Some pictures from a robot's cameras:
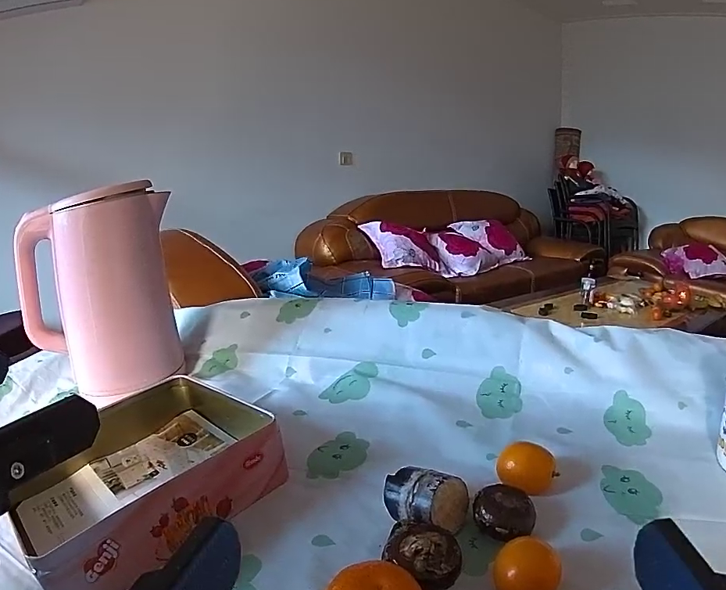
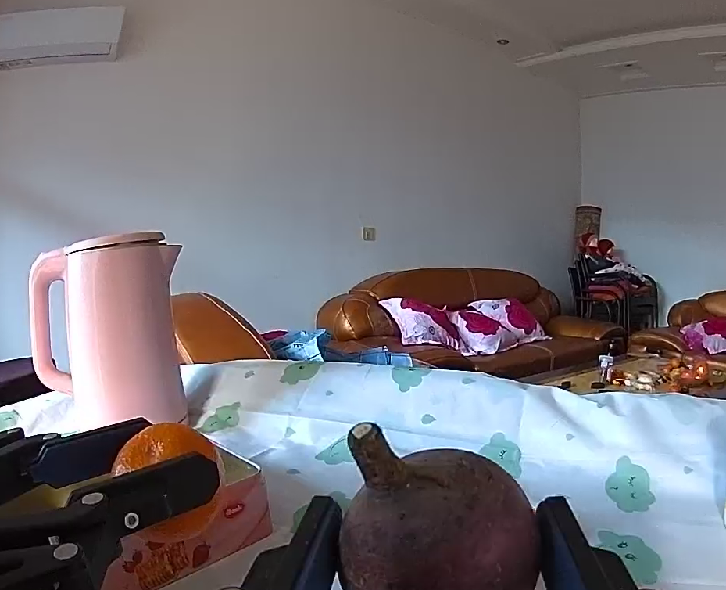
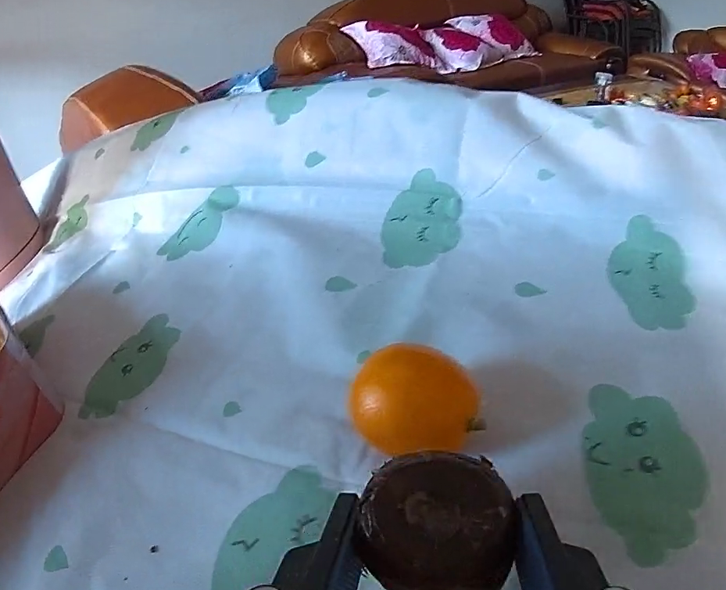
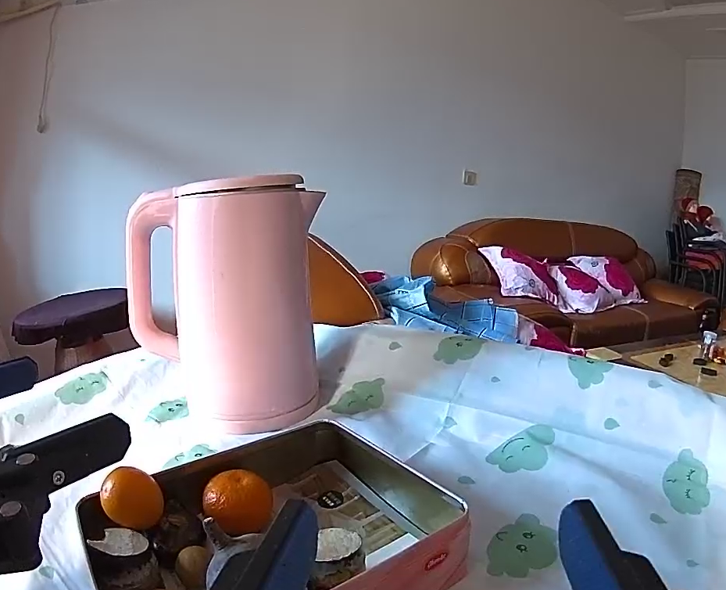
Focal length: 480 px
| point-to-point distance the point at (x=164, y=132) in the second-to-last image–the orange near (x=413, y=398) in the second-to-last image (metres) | 0.33 |
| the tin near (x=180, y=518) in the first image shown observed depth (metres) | 0.26 |
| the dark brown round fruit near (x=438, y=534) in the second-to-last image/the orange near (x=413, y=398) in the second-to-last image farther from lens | orange |
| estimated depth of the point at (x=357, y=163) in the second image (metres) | 3.14 |
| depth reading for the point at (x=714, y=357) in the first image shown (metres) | 0.37 |
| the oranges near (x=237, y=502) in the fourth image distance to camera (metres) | 0.27 |
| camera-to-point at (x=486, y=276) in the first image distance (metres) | 2.73 |
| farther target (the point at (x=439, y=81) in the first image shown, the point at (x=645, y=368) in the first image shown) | point at (x=439, y=81) in the first image shown |
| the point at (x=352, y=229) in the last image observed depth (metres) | 2.75 |
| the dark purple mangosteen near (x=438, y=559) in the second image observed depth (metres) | 0.08 |
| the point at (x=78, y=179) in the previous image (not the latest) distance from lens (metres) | 0.39 |
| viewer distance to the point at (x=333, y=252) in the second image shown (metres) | 3.06 |
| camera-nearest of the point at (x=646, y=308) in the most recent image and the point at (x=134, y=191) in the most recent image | point at (x=134, y=191) in the most recent image |
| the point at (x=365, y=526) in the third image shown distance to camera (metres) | 0.10 |
